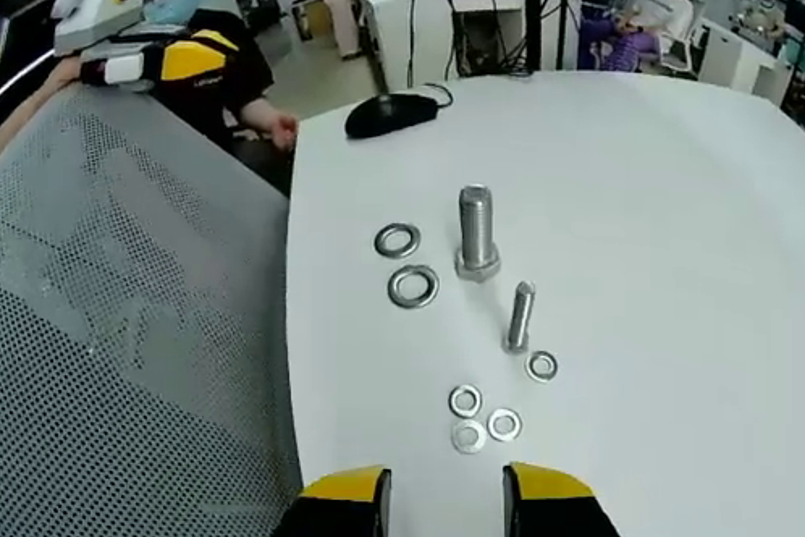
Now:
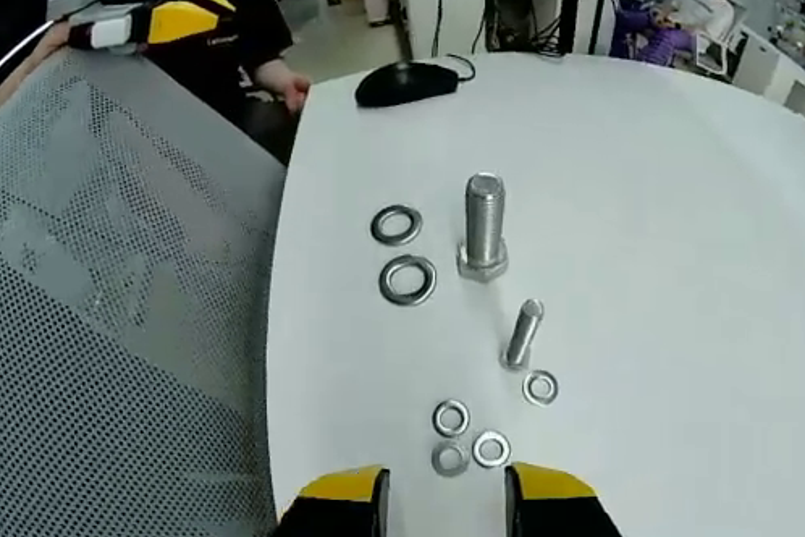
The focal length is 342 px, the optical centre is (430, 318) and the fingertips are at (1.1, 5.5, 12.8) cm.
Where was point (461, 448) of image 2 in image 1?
[476, 426]
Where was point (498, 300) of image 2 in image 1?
[495, 295]
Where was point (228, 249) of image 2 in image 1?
[230, 283]
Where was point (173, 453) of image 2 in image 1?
[189, 481]
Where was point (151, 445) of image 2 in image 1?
[165, 474]
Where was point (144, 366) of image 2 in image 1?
[153, 396]
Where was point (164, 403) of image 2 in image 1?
[172, 435]
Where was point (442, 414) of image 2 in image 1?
[456, 398]
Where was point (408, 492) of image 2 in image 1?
[414, 485]
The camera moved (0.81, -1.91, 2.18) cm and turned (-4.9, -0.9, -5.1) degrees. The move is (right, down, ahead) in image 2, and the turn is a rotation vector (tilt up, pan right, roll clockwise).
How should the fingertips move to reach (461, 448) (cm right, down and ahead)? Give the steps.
In image 1: (476, 426)
Lens distortion: small
Without the rotation = (476, 426) rotated by (4.9, 0.9, 5.1) degrees = (472, 399)
Disparity in y = 399 - 448 = -49 px
Pixels from centre = 399 - 318 = 81 px
Depth = (focal length * move down - pixels from centre * move ahead) / disparity = (342 * (-1.91) - 81 * 2.18) / (-49) = (-653.22 - 176.58) / (-49) = -829.8 / (-49) = 16.9 cm
Right of the camera ≈ 1.6 cm
Down from the camera ≈ 6.8 cm
From the fingertips = (right, down, depth) - fingertips = (1.6, 6.8, 16.9) - (1.1, 5.5, 12.8) = (0.5, 1.3, 4.1) cm
Would the fingertips close on that exact spot? no
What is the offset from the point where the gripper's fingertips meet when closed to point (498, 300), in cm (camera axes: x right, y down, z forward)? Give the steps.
In image 1: (495, 295)
Lens distortion: small
Without the rotation = (495, 295) rotated by (4.9, 0.9, 5.1) degrees = (504, 272)
Disparity in y = 272 - 300 = -28 px
Pixels from centre = 272 - 318 = -46 px
Depth = (focal length * move down - pixels from centre * move ahead) / disparity = (342 * (-1.91) - (-46) * 2.18) / (-28) = (-653.22 - (-100.28)) / (-28) = -552.94 / (-28) = 19.7 cm
Right of the camera = (x - centre x) * depth / focal length = (498 - 430) * 19.7 / 342 = 3.9 cm
Down from the camera = (y - centre y) * depth / focal length = (300 - 318) * 19.7 / 342 = -1.0 cm
From the fingertips = (right, down, depth) - fingertips = (3.9, -1.0, 19.7) - (1.1, 5.5, 12.8) = (2.8, -6.5, 6.9) cm
Would the fingertips close on that exact spot? no
